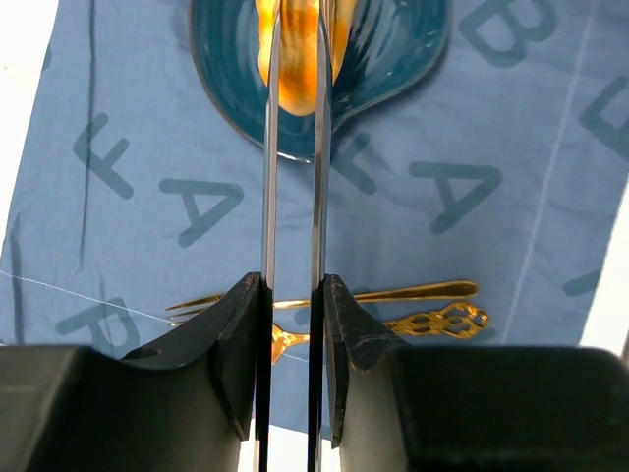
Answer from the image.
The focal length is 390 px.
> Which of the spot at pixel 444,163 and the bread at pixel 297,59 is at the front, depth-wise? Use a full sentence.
Comparing the spot at pixel 444,163 with the bread at pixel 297,59, the nearer to the camera is the bread at pixel 297,59.
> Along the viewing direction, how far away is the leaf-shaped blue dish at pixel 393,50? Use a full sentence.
The estimated depth of the leaf-shaped blue dish at pixel 393,50 from the camera is 0.254 m.
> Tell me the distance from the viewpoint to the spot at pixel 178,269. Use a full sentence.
The spot at pixel 178,269 lies at roughly 0.280 m from the camera.
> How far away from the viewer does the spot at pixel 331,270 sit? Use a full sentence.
Looking through the camera, the spot at pixel 331,270 is about 0.271 m away.
